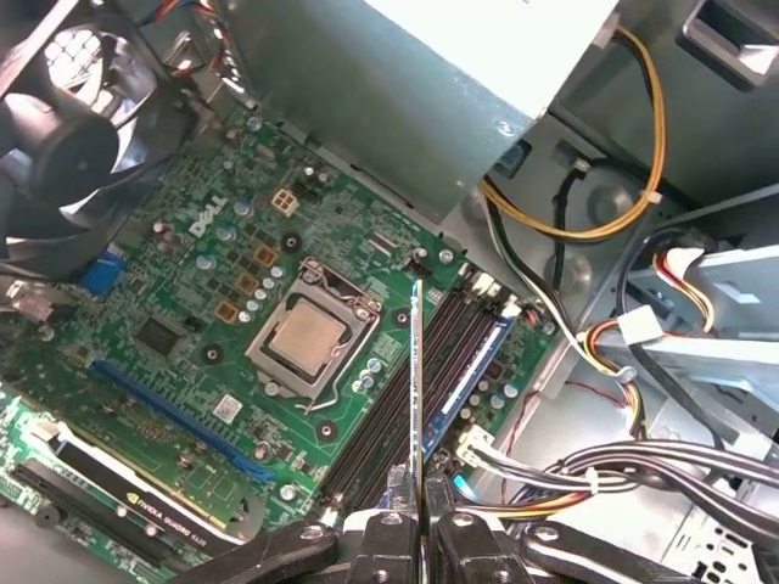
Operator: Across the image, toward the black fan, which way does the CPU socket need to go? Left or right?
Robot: left
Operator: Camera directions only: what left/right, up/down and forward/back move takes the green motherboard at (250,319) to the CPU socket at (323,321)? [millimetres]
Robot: 39 millimetres right / 1 millimetre down / 4 millimetres forward
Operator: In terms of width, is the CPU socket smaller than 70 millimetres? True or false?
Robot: true
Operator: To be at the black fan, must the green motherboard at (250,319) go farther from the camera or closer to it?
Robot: closer
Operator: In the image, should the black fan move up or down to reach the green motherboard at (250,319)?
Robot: down
